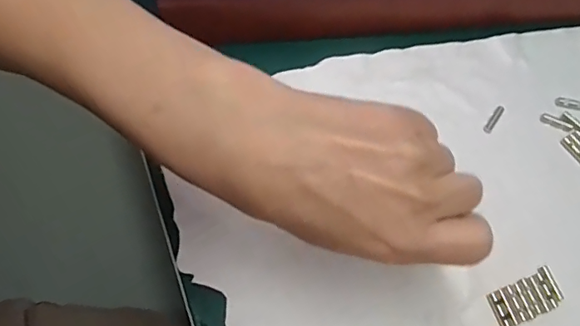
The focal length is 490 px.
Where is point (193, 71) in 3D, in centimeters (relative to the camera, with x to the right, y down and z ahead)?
(-3.4, -3.3, 18.6)

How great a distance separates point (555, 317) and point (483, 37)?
0.19 metres

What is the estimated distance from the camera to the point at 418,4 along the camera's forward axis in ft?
1.15

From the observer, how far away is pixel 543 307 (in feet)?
0.84

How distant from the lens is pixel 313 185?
0.609 ft

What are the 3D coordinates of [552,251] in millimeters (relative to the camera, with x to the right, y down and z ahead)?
(152, 51, 270)

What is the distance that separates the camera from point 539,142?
302mm

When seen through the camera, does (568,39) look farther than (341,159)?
Yes

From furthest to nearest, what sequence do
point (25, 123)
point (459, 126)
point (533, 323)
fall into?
1. point (25, 123)
2. point (459, 126)
3. point (533, 323)

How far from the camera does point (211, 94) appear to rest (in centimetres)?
18.5

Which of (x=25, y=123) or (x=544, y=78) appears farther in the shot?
(x=25, y=123)

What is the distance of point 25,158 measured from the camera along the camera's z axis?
103.2 centimetres

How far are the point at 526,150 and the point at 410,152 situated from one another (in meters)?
0.15

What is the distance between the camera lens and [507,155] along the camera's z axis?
299 millimetres

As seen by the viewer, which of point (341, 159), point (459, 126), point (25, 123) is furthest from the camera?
point (25, 123)

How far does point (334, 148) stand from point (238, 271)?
125mm

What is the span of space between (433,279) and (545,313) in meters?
0.06

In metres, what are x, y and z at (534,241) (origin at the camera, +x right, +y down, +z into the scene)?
(0.143, 0.046, 0.273)

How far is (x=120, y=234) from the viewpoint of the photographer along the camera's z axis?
1.11 meters

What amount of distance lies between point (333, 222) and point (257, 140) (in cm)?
4.3

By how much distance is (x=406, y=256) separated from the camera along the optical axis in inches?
7.46

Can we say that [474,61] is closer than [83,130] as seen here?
Yes

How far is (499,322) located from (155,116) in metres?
0.20
